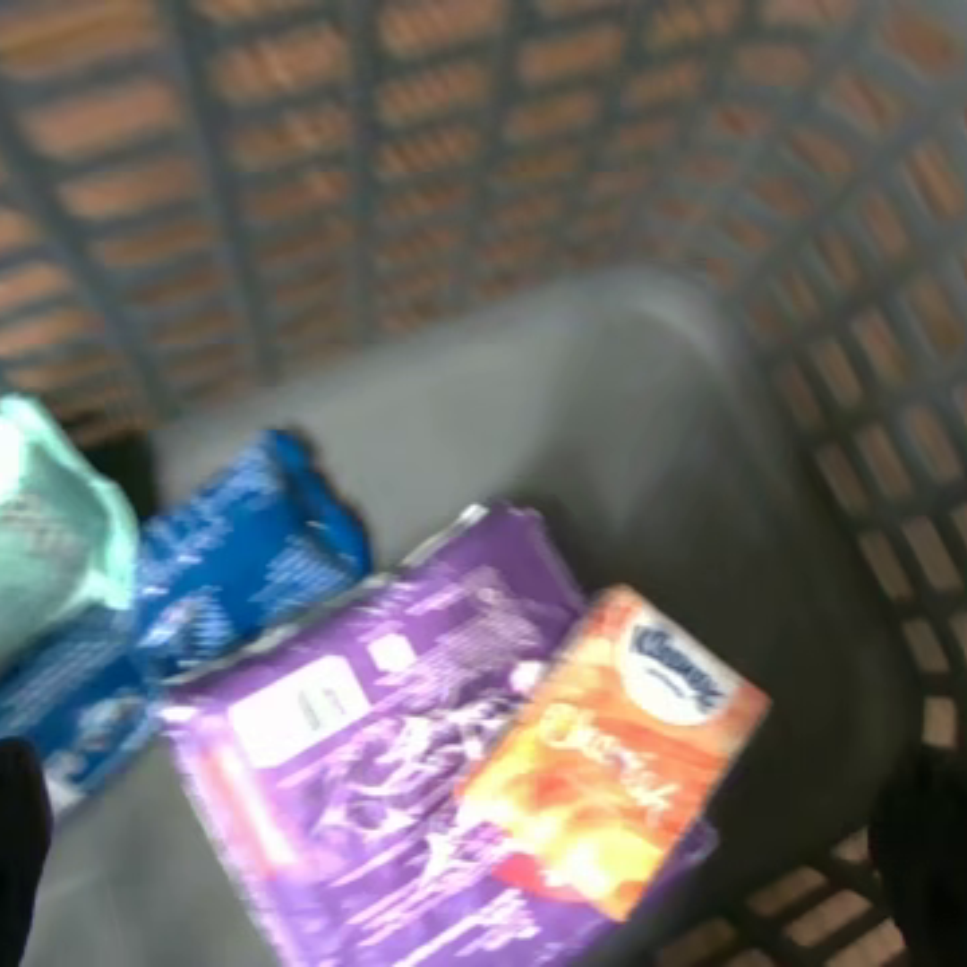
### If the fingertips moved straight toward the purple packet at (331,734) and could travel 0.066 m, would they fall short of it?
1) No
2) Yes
2)

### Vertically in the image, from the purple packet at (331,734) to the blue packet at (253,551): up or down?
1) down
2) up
2)

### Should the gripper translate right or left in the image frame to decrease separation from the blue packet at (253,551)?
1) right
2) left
2)

